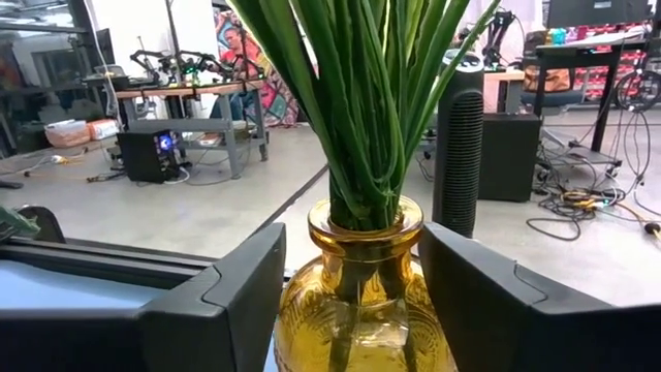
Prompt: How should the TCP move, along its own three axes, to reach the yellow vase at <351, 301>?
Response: left by 0.4 cm / down by 1.0 cm / back by 1.8 cm

